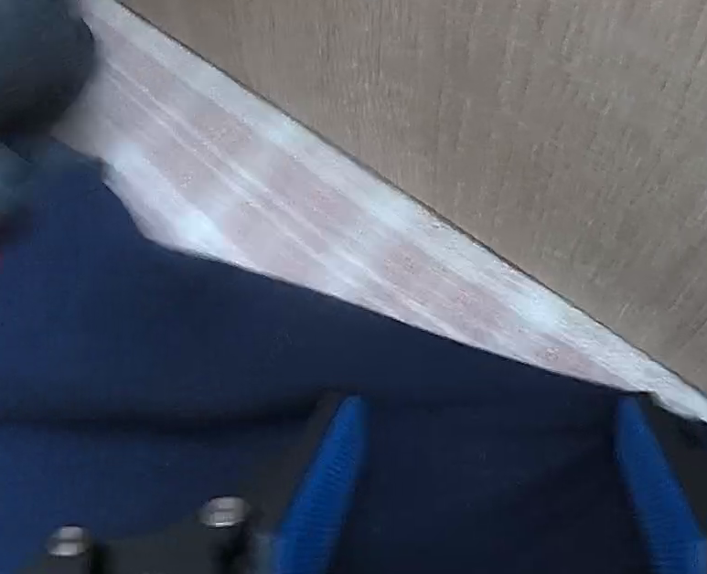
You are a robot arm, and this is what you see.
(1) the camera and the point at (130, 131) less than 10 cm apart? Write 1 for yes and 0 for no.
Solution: 0
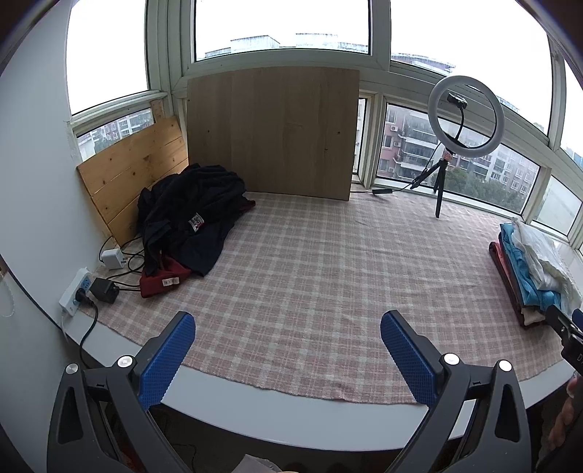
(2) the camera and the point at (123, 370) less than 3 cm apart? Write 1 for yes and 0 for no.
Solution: 0
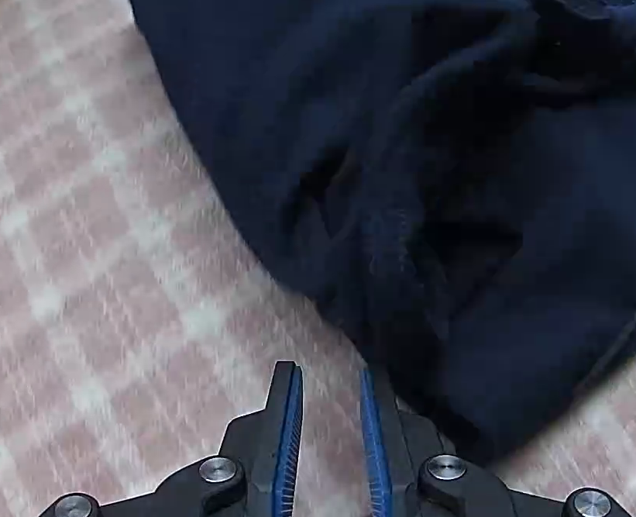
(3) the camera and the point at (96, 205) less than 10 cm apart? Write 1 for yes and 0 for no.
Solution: 0
